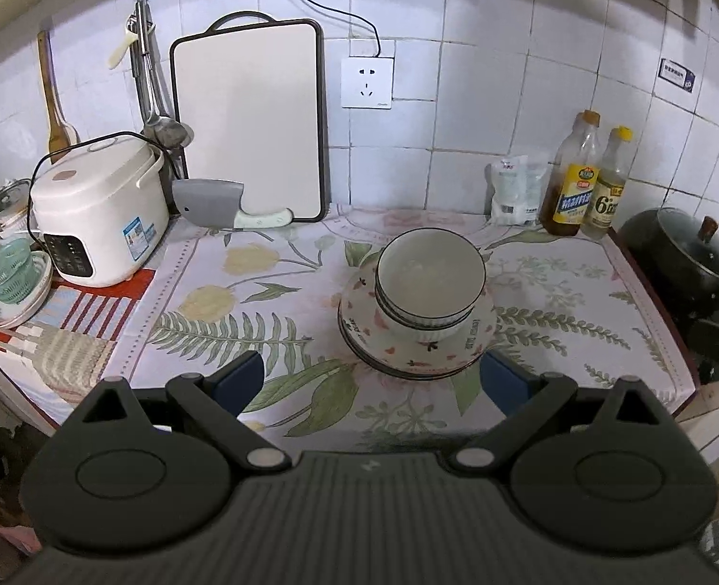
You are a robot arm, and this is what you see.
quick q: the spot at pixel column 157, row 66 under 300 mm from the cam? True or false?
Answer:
False
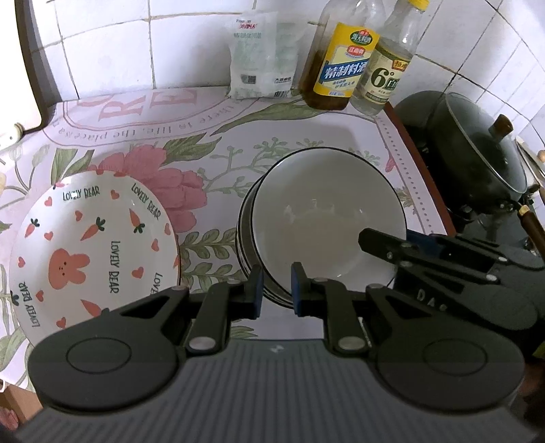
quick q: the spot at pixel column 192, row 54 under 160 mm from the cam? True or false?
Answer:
False
